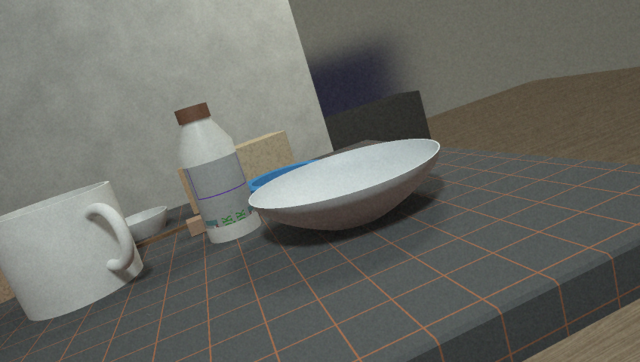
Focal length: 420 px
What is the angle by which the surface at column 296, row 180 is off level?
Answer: 52°.
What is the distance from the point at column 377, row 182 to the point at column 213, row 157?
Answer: 151 mm.
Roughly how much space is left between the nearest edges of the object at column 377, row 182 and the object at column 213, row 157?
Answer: 23 mm.
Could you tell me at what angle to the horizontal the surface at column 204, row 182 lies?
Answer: 90°.
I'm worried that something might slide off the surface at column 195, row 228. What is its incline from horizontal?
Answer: 90°.
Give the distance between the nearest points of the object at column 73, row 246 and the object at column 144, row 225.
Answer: 66 mm.
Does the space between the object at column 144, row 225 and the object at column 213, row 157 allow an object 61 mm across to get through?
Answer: Yes.
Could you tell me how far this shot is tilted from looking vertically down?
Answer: 78°.
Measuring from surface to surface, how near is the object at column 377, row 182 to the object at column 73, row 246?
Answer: 94 mm.
